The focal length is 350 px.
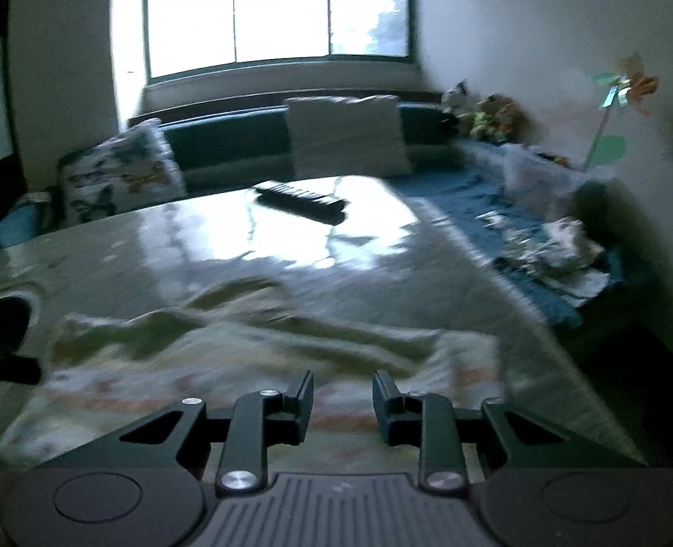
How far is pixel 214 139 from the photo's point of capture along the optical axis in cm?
165.3

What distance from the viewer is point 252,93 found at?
86.33 inches

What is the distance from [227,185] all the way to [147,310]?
5.208 feet

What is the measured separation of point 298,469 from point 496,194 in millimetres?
1502

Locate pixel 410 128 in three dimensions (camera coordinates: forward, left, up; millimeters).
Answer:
(1781, -401, 798)

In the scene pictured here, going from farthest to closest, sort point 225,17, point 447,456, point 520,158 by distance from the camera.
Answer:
point 225,17, point 520,158, point 447,456

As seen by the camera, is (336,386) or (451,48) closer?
(336,386)

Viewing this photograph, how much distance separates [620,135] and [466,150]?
36.85 inches

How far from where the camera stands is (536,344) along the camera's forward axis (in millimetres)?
226

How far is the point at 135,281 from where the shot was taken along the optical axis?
1.068ft

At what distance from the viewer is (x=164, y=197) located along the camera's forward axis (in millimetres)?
1467

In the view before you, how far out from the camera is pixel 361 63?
224.9 cm

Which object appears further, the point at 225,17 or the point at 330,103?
the point at 225,17

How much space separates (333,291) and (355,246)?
0.085 m

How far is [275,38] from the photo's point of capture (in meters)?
2.160

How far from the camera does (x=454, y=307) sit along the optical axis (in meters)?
0.270

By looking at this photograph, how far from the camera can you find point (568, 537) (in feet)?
0.105

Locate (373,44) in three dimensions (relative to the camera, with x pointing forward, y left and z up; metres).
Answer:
(2.280, -0.277, 1.768)

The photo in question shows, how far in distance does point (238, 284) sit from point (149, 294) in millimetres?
104

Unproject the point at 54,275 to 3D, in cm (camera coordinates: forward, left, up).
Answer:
(35.1, 36.9, 0.4)

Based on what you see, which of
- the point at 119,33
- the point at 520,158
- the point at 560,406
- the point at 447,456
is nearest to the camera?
the point at 447,456

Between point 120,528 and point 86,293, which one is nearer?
point 120,528

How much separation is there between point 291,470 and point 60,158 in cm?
228.7
